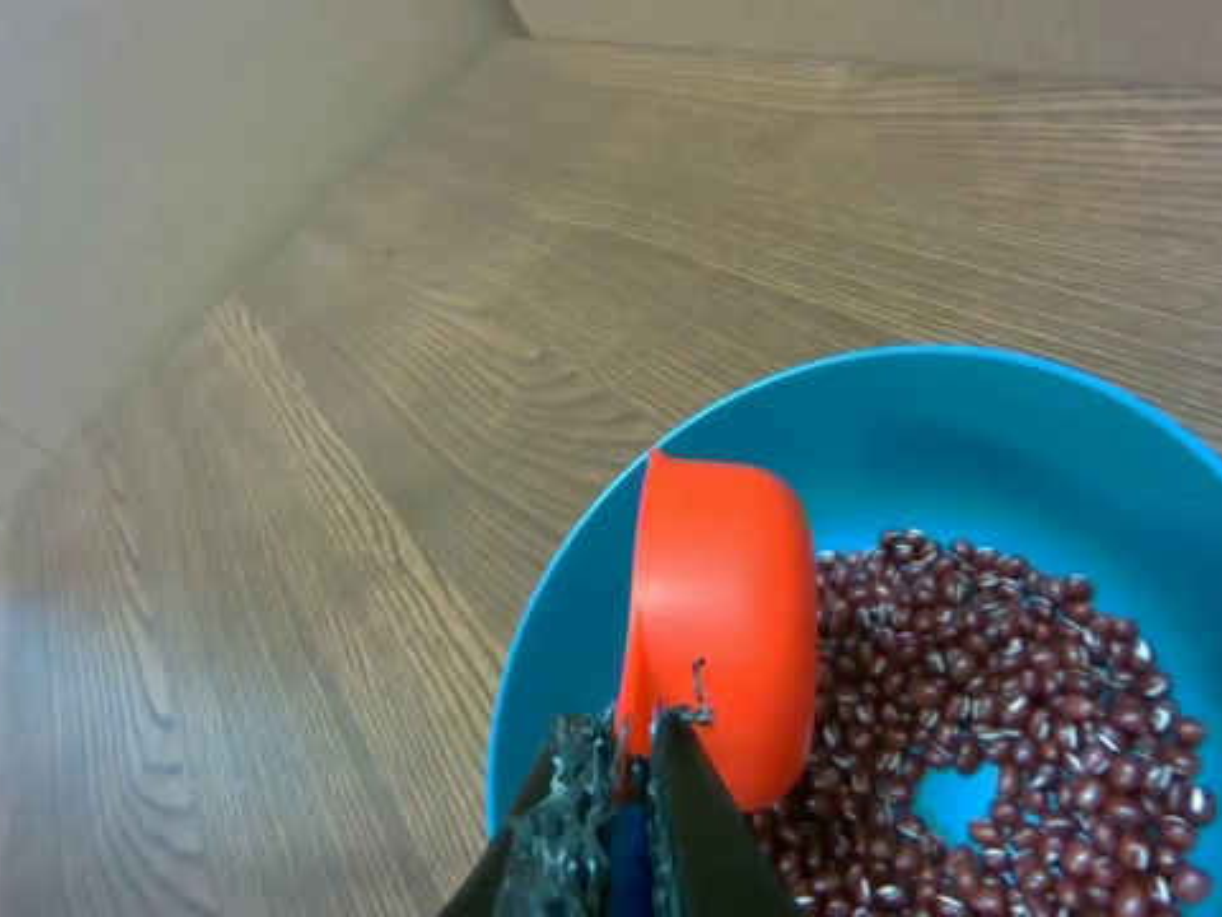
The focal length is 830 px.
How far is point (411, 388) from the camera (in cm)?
52.3
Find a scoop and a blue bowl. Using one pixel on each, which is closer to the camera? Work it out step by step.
Scoop: at (721, 584), depth ≈ 12.6 cm
Blue bowl: at (961, 441), depth ≈ 21.1 cm
Comparison: 12.6 < 21.1
Closer to the camera: scoop
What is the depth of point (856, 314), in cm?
36.9
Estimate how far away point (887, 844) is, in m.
0.190
